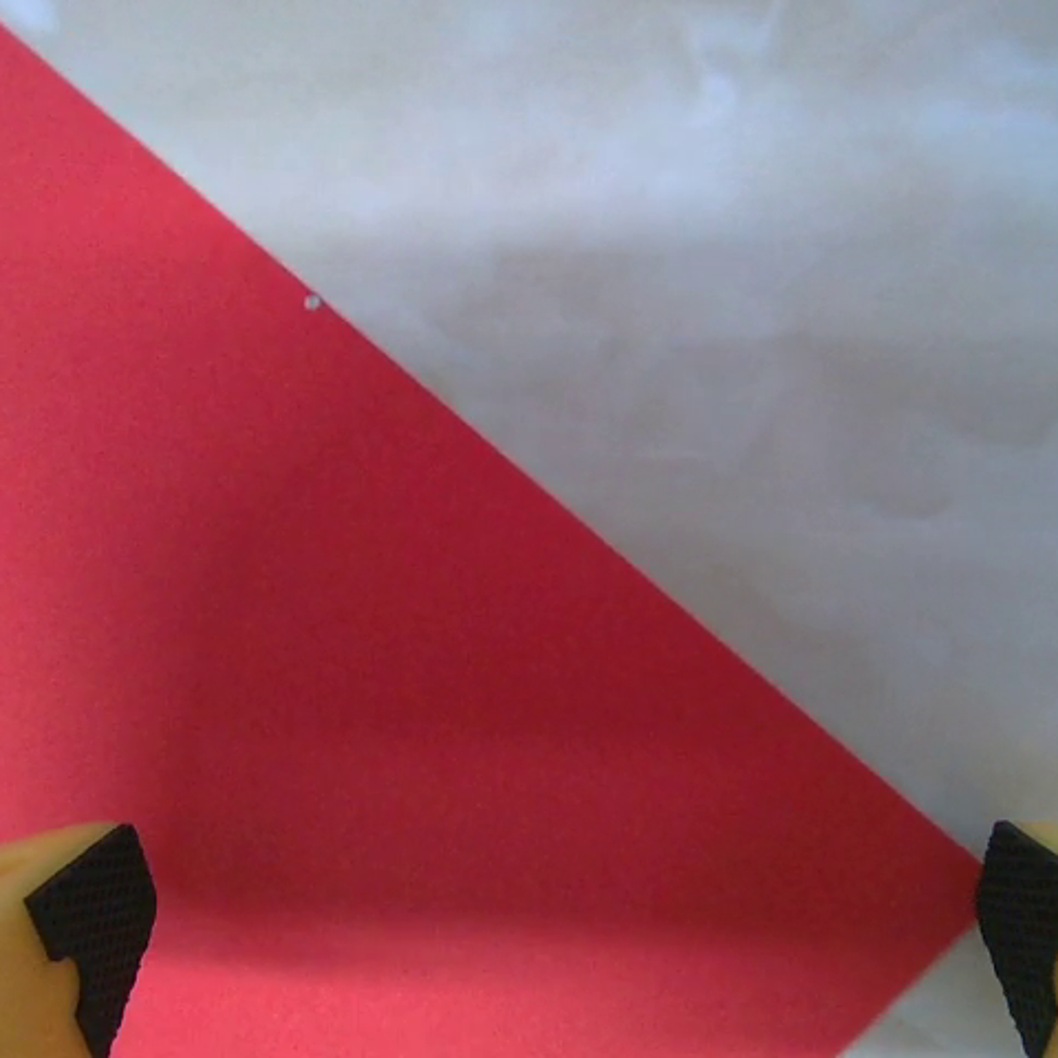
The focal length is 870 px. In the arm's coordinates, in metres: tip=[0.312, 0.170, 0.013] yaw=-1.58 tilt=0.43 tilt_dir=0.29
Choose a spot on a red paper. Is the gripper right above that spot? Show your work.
Red paper: pixel (201, 585)
Going straight down, the gripper lands at: (574, 843)
Gap right in the image ≈ -0.044 m
Gap up in the image ≈ 0.030 m
Image right, in the arm's axes = (cos(yaw), sin(yaw)) = (cos(-1.58), sin(-1.58)) = (-0.009, -1.000)
Image up, in the arm's axes = (-sin(yaw), cos(yaw)) = (1.000, -0.009)
Move = gap right · image right + gap up · image up = -0.044 · (-0.009, -1.000) + 0.030 · (1.000, -0.009) = (0.030, 0.044) m
Goal = tip + move = (0.312, 0.170) + (0.030, 0.044) = (0.342, 0.214) m
Distance to move = √(0.030² + 0.044²) = 0.053 m
Lined up (within 0.02 m)? 0.053 ≥ 0.02, so no
